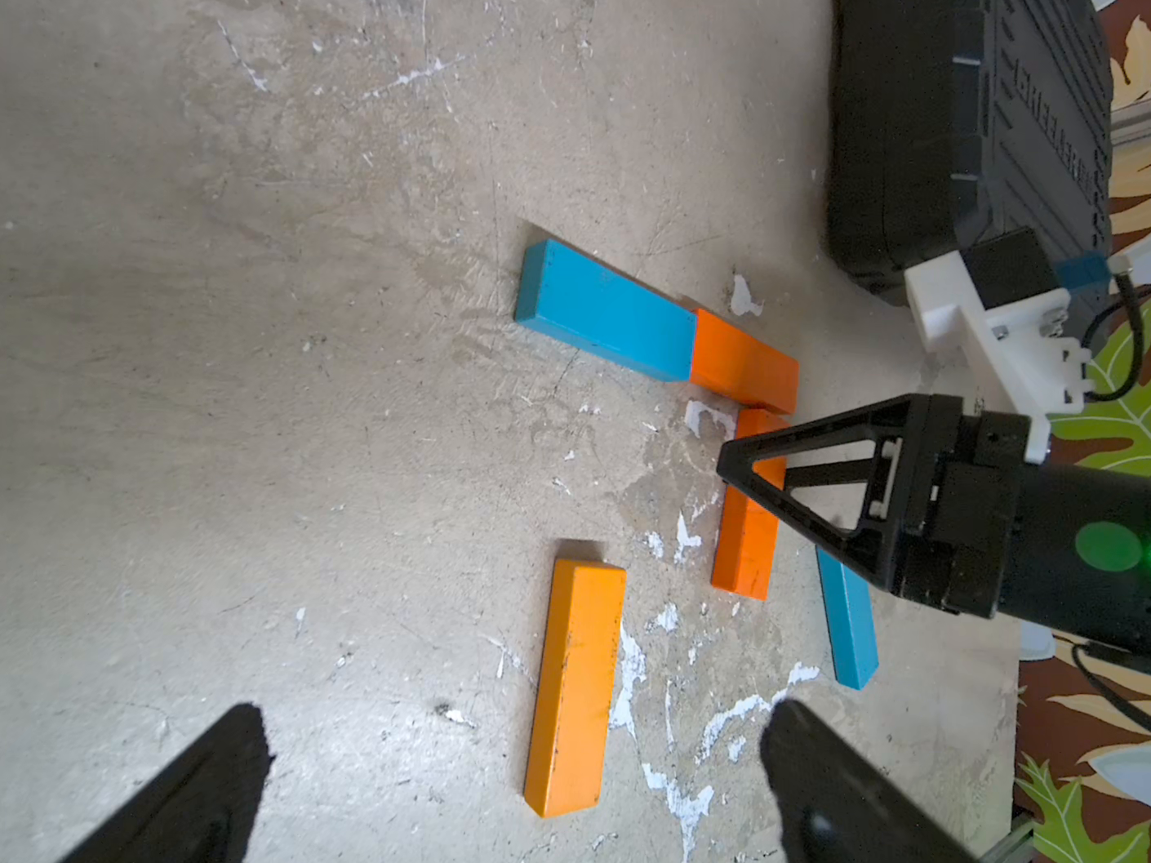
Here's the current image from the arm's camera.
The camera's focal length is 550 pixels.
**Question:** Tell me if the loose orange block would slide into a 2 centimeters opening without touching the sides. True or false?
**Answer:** false

